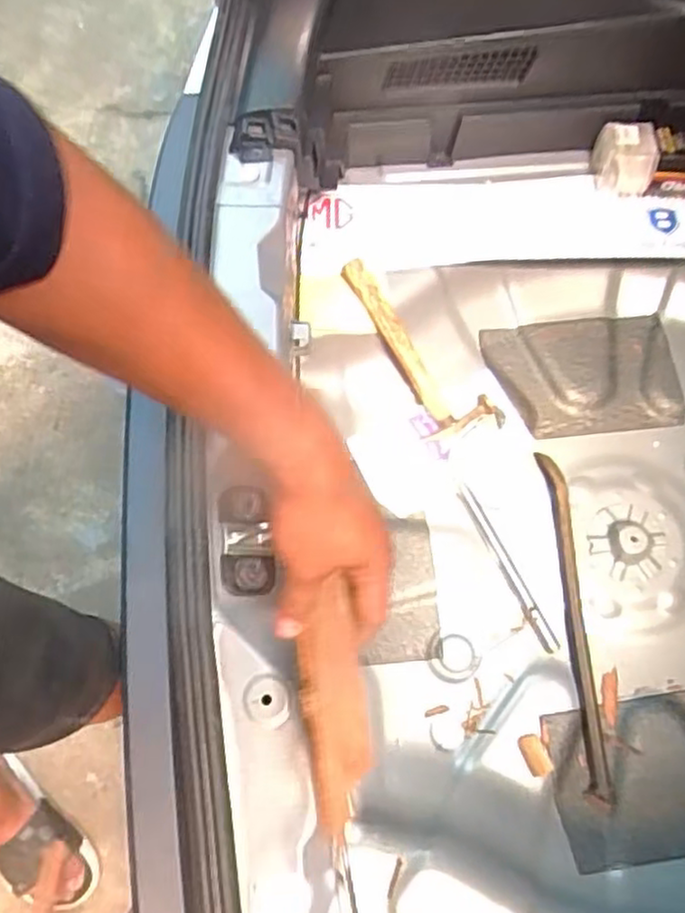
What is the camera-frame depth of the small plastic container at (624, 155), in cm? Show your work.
Edges: (624, 123), (624, 197)
True span across the view: about 8.6 cm
Span in pixels = 197 - 123 = 74 px
Focal length: about 690 px
Distance from the camera = focal length * true span / span in pixels = 690 * 8.6 / 74 = 80.2 cm
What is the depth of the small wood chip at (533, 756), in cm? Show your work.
Edges: (525, 734), (546, 778)
True span across the view: about 4.9 cm
Span in pixels = sqrt((546 - 525)^2 + (778 - 734)^2) = 49 px
Distance from the camera = focal length * true span / span in pixels = 690 * 4.9 / 49 = 69.0 cm
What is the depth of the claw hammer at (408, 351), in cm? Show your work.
Edges: (346, 263), (500, 427)
True span across the view: about 26.3 cm
Span in pixels = sqrt((500 - 346)^2 + (427 - 263)^2) = 225 px
Distance from the camera = focal length * true span / span in pixels = 690 * 26.3 / 225 = 80.7 cm
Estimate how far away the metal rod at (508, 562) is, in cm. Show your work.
Edges: (460, 485), (555, 653)
True span across the view: about 22.1 cm
Span in pixels = sqrt((555 - 460)^2 + (653 - 485)^2) = 193 px
Distance from the camera = focal length * true span / span in pixels = 690 * 22.1 / 193 = 79.0 cm
